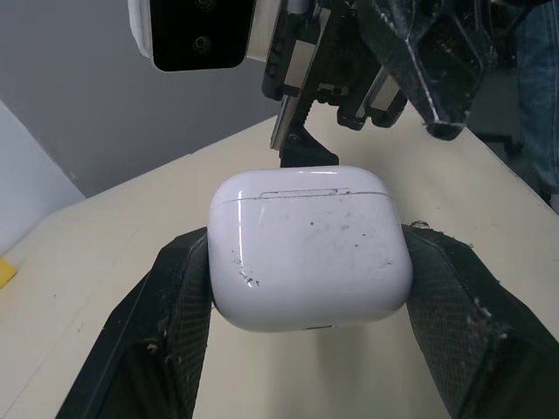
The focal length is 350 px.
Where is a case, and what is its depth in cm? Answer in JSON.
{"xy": [311, 249], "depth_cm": 8.1}
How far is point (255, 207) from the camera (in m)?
0.09
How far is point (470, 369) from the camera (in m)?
0.06
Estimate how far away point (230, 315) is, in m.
0.08
